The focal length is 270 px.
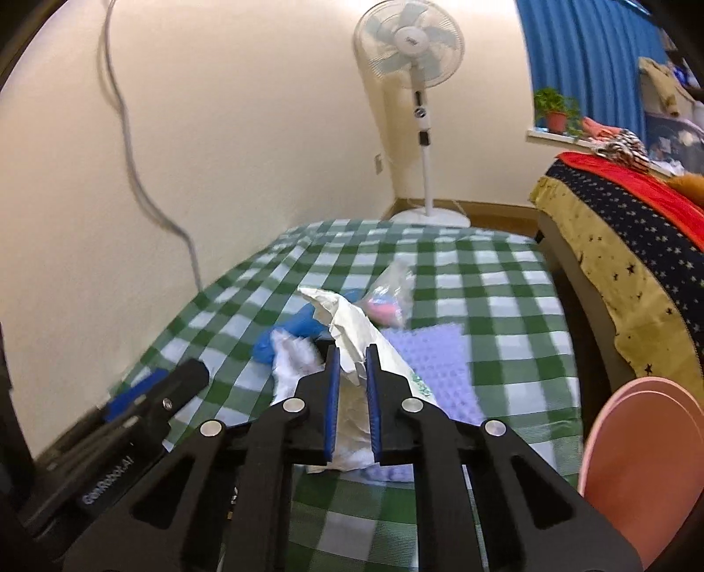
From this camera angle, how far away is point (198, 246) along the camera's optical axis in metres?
0.353

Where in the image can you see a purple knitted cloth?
(440,365)

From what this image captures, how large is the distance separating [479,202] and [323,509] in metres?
1.483

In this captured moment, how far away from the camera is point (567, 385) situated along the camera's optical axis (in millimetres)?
161

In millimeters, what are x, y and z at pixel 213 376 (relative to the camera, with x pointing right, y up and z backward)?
(-140, -88, -237)

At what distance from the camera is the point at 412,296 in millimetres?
307

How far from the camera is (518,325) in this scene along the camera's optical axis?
0.233 m

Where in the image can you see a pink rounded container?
(638, 462)

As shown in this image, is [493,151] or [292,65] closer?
[292,65]

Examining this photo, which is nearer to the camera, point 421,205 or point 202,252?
point 202,252

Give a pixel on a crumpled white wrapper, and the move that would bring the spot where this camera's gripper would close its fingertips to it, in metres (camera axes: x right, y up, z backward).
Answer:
[348,321], offset (-0.003, 0.020, -0.005)

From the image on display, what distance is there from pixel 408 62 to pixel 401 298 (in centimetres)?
104.4

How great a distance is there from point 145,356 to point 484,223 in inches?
54.94

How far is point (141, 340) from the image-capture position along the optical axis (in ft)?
0.889

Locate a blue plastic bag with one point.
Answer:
(299, 328)

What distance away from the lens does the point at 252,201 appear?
1.487 feet

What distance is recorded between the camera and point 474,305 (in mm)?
272

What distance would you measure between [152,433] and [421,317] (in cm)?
25.6

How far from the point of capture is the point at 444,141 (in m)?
1.163

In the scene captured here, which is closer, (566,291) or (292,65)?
(292,65)

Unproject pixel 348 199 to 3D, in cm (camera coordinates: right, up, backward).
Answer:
(-1.0, 29.6, -86.6)
